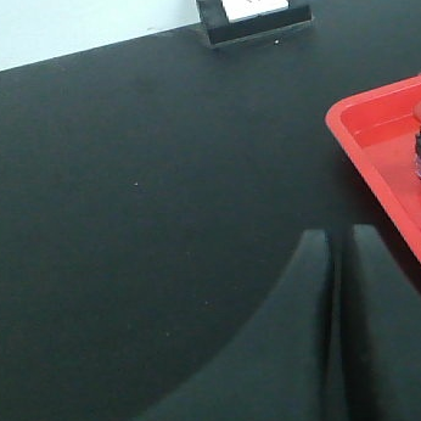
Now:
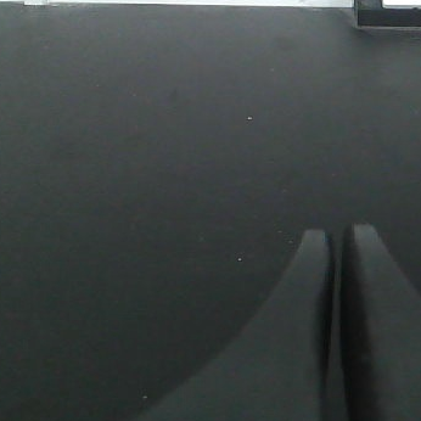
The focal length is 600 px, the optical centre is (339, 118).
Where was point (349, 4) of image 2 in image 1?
[197, 21]
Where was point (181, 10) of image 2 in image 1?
[32, 70]
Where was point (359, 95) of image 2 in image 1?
[230, 126]
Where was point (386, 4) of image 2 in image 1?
[231, 18]
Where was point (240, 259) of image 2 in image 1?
[167, 332]
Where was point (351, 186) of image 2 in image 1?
[244, 228]
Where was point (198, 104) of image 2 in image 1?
[83, 180]
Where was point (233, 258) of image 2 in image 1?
[161, 333]
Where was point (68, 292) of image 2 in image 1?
[30, 414]
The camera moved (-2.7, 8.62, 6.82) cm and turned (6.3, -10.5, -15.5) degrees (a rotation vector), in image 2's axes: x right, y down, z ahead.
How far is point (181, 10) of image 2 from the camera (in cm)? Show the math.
Same point in image 1: (32, 70)
Lens distortion: small
Corrected for the turn = (32, 70) rotated by (-6.3, 10.5, 15.5) degrees = (174, 77)
Shift in y = 77 - 10 = 67 px
Pixels from centre = 77 - 118 = -41 px
Depth = (focal length * move down - pixels from centre * move ahead) / shift = (600 * 8.62 - (-41) * 6.82) / 67 = (5172 - (-279.62)) / 67 = 5451.62 / 67 = 81.4 cm
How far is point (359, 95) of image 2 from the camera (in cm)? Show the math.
Same point in image 1: (230, 126)
Lens distortion: small
Corrected for the turn = (230, 126) rotated by (-6.3, 10.5, 15.5) degrees = (333, 177)
Shift in y = 177 - 95 = 82 px
Pixels from centre = 177 - 118 = 59 px
Depth = (focal length * move down - pixels from centre * move ahead) / shift = (600 * 8.62 - 59 * 6.82) / 82 = (5172 - 402.38) / 82 = 4769.62 / 82 = 58.2 cm
